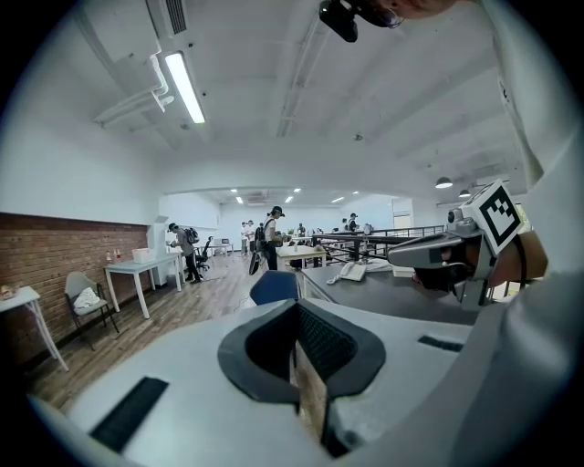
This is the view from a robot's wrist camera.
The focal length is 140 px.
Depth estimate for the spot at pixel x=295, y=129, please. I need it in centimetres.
Close to 291.1 centimetres.
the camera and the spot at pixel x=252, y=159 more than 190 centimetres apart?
yes
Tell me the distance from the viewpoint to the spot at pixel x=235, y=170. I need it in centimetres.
That's 275.6 centimetres.
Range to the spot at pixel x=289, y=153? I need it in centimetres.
Its depth is about 301.8 centimetres.
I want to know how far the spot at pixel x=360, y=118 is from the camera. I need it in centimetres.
Depth: 240.8 centimetres.
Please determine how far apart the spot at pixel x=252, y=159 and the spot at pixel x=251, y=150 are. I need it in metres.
I'd say 0.234 metres.
